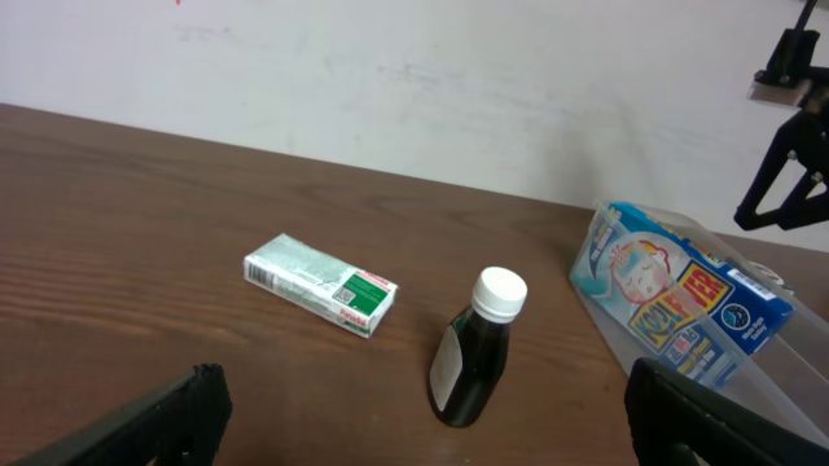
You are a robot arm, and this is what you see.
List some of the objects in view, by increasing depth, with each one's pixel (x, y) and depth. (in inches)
- dark bottle with white cap: [469, 361]; 10.3 in
- blue yellow box: [641, 269]; 14.5 in

